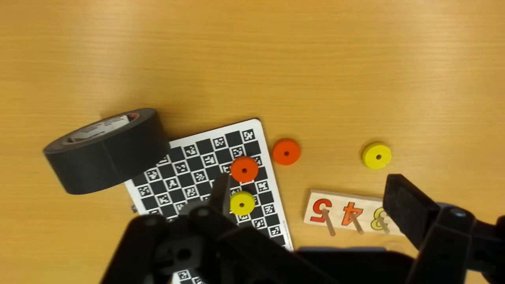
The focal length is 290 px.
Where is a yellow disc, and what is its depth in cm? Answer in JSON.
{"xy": [377, 152], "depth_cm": 38.9}
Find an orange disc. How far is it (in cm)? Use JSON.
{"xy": [244, 169], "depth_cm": 39.8}
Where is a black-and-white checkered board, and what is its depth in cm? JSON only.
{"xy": [174, 184], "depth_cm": 40.4}
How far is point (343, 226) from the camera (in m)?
0.43
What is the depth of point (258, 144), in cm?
38.9
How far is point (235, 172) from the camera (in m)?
0.39
